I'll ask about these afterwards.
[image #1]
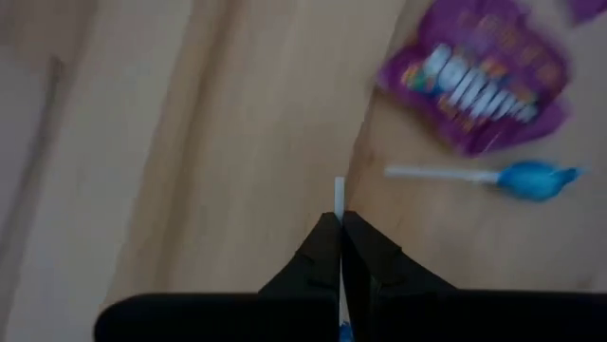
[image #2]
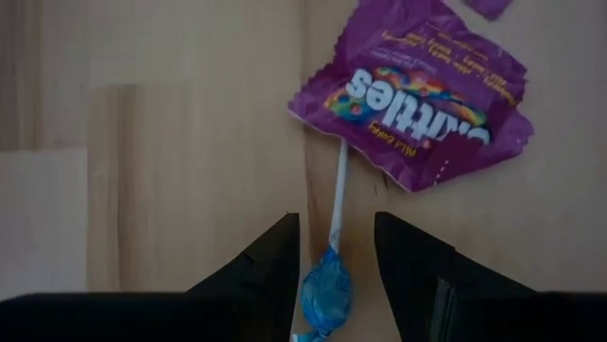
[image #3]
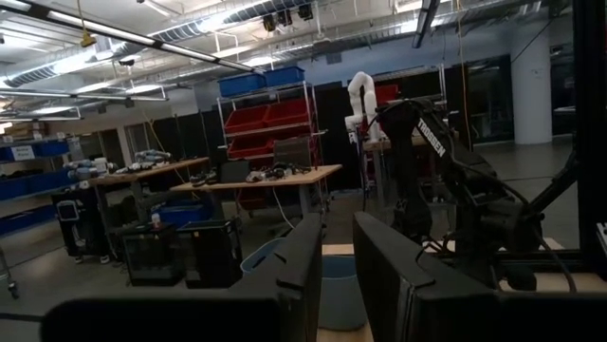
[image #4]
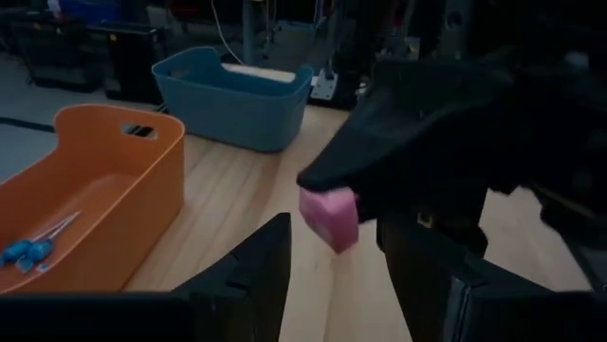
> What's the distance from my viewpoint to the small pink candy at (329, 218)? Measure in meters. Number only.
0.097
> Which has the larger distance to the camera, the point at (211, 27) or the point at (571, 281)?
point at (211, 27)
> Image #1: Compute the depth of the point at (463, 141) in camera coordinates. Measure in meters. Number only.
0.140
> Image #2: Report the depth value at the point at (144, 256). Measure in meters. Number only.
0.123
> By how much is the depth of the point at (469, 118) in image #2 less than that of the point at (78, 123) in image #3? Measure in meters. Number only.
5.105
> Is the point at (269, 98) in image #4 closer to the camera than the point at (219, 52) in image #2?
Nope
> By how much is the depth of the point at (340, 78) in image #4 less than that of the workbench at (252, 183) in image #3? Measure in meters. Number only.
2.071
